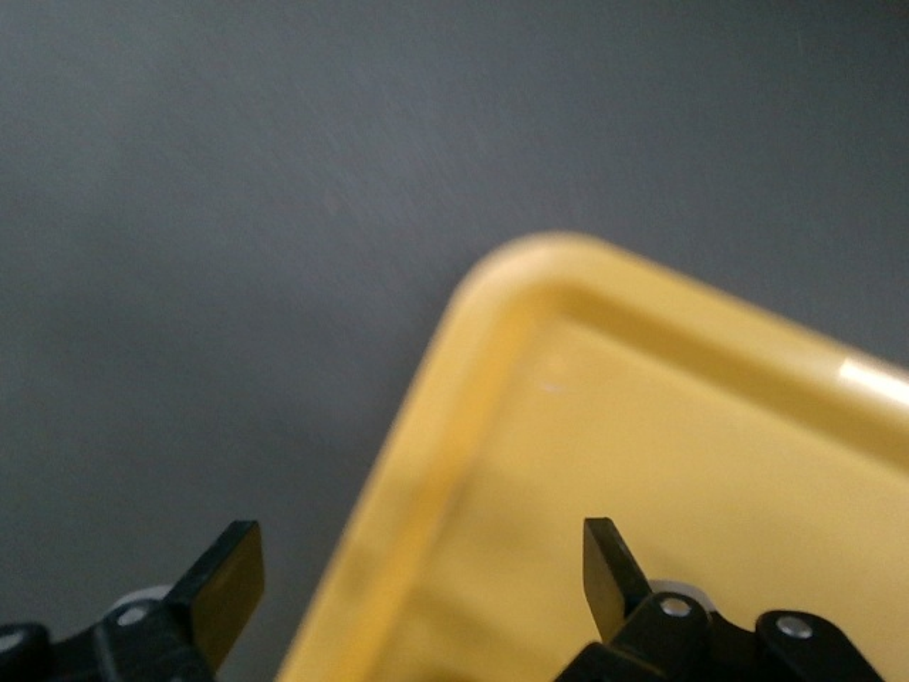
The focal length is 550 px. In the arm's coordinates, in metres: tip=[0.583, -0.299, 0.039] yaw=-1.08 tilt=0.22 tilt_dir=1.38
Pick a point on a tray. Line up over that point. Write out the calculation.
Tray: at (591, 384)
Spot straight below the gripper: (450, 519)
Gap right in the image ≈ 0.053 m
Gap up in the image ≈ 0.049 m
Image right, in the arm's axes = (cos(yaw), sin(yaw)) = (cos(-1.08), sin(-1.08)) = (0.471, -0.882)
Image up, in the arm's axes = (-sin(yaw), cos(yaw)) = (0.882, 0.471)
Move = gap right × image right + gap up × image up = 0.053 × (0.471, -0.882) + 0.049 × (0.882, 0.471) = (0.068, -0.024) m
New position = tip + move = (0.583, -0.299) + (0.068, -0.024) = (0.651, -0.323) m
Length of the move = √(0.068² + (-0.024)²) = 0.072 m
Lined up before moving (within 0.02 m)? 0.072 ≥ 0.02, so no
